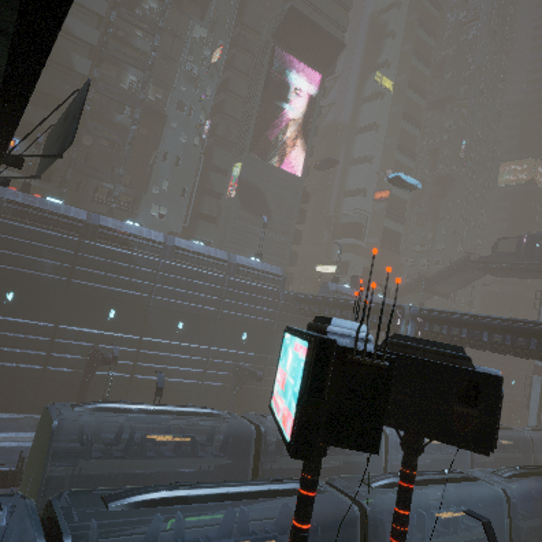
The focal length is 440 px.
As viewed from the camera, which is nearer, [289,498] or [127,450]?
[127,450]

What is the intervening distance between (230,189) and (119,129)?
28265mm

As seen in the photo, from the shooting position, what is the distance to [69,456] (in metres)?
15.7

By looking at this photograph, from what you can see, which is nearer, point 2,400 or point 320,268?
point 2,400

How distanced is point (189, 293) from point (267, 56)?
32.7m

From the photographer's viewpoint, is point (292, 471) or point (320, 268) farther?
point (320, 268)

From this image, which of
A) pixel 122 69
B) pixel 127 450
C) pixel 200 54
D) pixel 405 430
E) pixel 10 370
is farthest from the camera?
pixel 200 54

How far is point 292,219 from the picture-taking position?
180ft

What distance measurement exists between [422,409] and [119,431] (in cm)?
1298

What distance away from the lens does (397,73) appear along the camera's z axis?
7784cm

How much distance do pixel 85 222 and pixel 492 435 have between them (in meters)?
29.5

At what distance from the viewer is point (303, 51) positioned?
5418 centimetres

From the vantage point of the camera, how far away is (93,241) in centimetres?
3123

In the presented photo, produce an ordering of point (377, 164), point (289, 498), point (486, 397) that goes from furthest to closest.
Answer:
1. point (377, 164)
2. point (289, 498)
3. point (486, 397)

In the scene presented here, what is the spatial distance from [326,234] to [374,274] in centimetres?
1103

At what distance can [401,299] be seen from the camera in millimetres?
62839

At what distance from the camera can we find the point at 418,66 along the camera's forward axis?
7749 centimetres

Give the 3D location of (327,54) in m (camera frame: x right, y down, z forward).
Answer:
(7.31, -28.07, 55.34)

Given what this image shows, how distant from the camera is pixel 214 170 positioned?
2057 inches

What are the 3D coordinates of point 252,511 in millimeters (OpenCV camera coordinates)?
(-762, 9762, 18335)

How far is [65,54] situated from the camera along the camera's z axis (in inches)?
1488

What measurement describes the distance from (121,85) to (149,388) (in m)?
30.0

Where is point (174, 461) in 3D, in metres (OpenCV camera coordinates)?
(-3.57, 7.01, 16.50)
